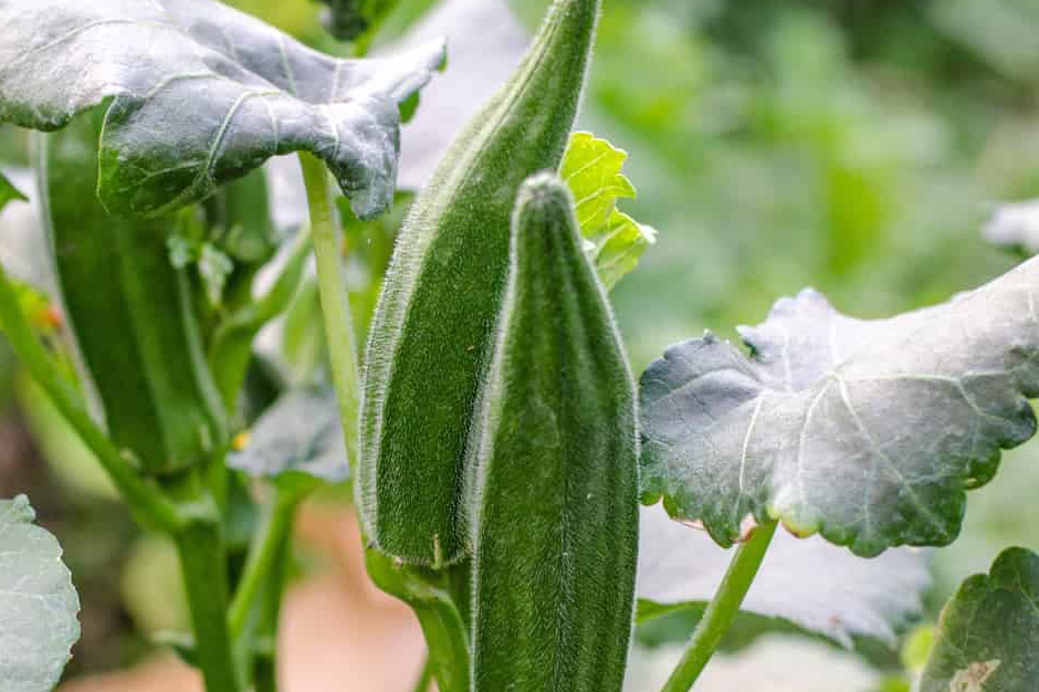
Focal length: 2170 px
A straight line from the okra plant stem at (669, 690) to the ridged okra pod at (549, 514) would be 4.7 centimeters long.
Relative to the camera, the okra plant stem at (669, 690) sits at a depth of 44.6 centimeters.
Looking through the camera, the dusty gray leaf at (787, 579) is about 52.4 centimeters away.
